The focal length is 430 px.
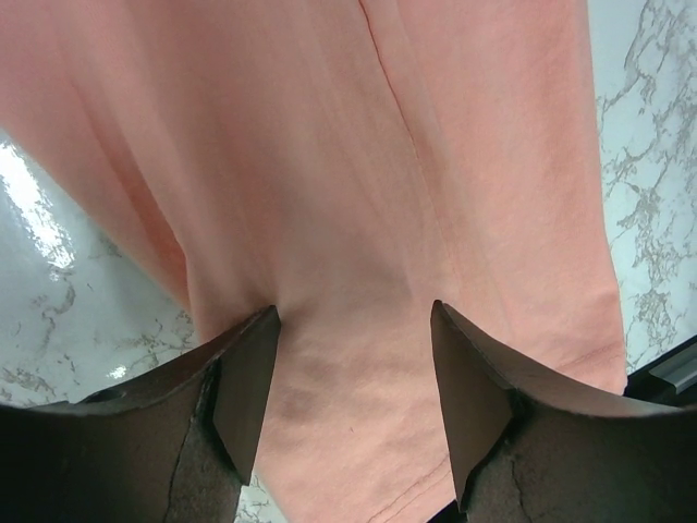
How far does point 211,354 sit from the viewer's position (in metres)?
0.099

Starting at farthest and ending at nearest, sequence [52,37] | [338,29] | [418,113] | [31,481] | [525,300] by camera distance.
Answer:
[525,300] → [418,113] → [338,29] → [52,37] → [31,481]

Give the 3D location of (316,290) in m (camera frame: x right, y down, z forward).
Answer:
(-0.014, 0.010, 0.153)

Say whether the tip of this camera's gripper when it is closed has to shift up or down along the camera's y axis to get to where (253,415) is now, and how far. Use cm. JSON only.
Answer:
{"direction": "down", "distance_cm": 2.5}

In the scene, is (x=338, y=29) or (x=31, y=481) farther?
(x=338, y=29)

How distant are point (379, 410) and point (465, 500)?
0.258 feet

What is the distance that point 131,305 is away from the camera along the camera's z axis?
132 millimetres

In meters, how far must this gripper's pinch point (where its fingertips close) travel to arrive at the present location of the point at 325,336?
0.016

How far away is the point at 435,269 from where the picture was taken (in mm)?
176

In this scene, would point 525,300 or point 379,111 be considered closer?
point 379,111

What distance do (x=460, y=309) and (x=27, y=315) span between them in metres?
0.157

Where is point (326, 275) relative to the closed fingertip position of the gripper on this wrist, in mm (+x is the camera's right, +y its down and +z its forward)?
(-8, -14, 4)

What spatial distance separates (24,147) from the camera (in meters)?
0.109

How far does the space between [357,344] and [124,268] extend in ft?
0.282

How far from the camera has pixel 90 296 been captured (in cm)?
12.7

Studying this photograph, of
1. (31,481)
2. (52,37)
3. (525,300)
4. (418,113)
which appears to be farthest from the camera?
(525,300)

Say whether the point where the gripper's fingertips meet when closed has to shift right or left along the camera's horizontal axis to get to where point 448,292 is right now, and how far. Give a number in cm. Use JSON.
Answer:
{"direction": "right", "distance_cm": 4.2}

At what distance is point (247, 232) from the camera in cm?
13.8

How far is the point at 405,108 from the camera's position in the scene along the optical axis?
15.0cm

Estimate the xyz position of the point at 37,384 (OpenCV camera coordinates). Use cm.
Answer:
(-9.6, 3.7, 12.8)

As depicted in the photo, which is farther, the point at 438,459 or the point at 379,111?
the point at 438,459

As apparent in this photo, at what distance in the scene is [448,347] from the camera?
0.400 feet

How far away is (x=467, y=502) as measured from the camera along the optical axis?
102mm

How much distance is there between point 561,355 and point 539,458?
18.5 cm

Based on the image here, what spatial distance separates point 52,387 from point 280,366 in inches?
2.80

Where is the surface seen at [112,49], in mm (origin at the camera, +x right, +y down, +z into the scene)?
(-61, -54, 107)
